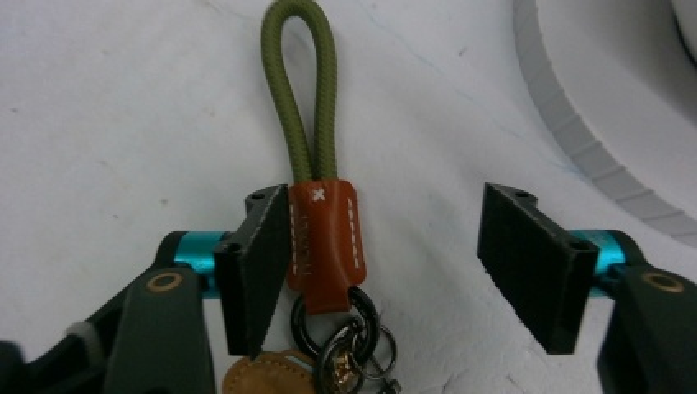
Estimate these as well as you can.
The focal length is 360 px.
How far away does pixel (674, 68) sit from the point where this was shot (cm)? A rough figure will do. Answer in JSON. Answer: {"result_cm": 11}
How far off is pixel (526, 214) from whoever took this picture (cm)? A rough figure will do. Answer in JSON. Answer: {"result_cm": 7}
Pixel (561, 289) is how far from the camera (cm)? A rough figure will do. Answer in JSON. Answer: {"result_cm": 6}
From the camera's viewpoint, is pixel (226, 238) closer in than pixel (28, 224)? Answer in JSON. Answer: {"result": true}
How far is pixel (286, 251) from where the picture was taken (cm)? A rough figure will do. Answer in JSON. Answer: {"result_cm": 10}
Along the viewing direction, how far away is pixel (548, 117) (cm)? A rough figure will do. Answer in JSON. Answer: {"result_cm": 12}
